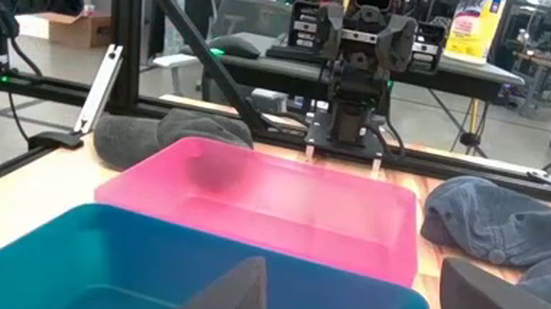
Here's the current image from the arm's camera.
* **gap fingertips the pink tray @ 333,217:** 40.4 centimetres
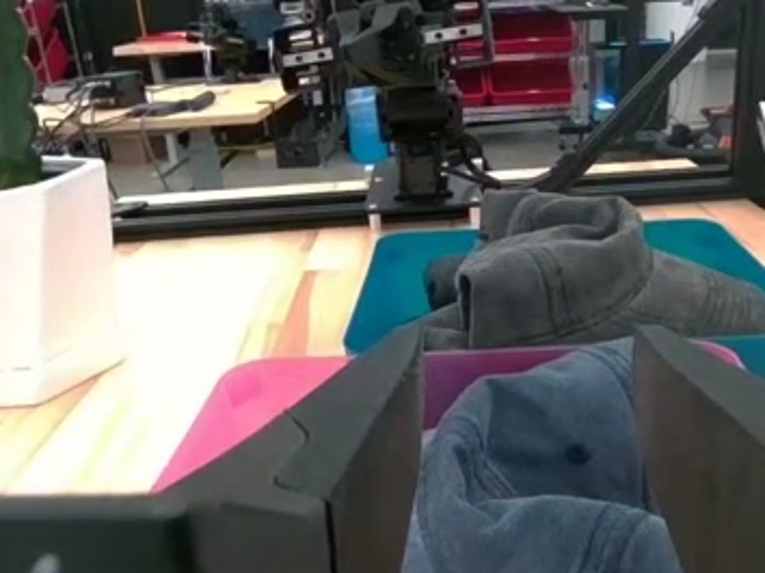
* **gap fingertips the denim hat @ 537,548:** 13.6 centimetres
